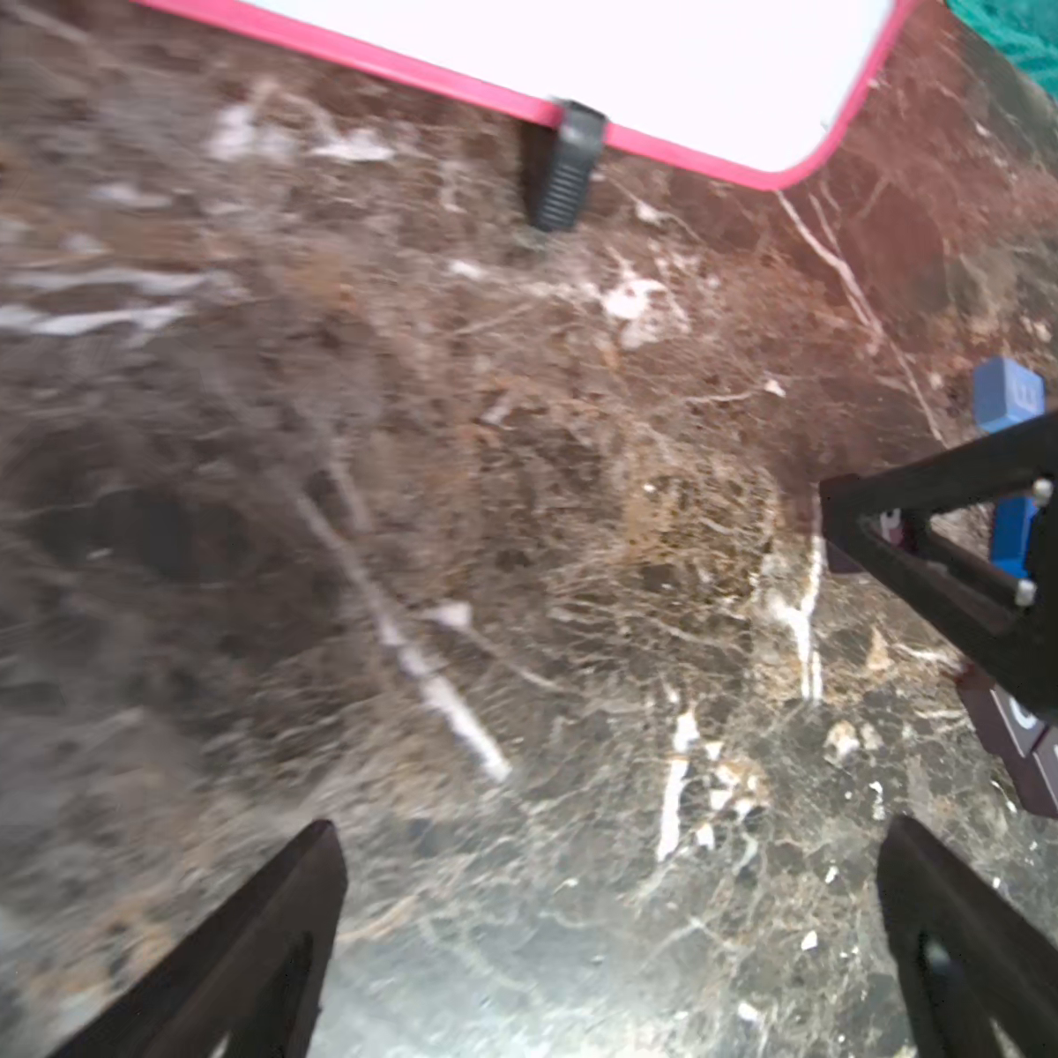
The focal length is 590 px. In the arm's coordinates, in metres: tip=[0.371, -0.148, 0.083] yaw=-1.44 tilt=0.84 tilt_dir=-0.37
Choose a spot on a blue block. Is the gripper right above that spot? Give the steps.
Blue block: pixel (1007, 398)
Spot straight below the gripper: (483, 782)
Gap right in the picture: about 0.231 m
Gap up in the picture: about 0.138 m
Picture right, in the arm's axes = (cos(yaw), sin(yaw)) = (cos(-1.44), sin(-1.44)) = (0.130, -0.991)
Picture up, in the arm's axes = (-sin(yaw), cos(yaw)) = (0.991, 0.130)
Move = gap right * picture right + gap up * picture up = 0.231 * (0.130, -0.991) + 0.138 * (0.991, 0.130) = (0.167, -0.211) m
New position = tip + move = (0.371, -0.148) + (0.167, -0.211) = (0.538, -0.359) m
Distance to move = sqrt(0.167^2 + (-0.211)^2) = 0.269 m
Lined up (within 0.02 m)? 0.269 >= 0.02, so no
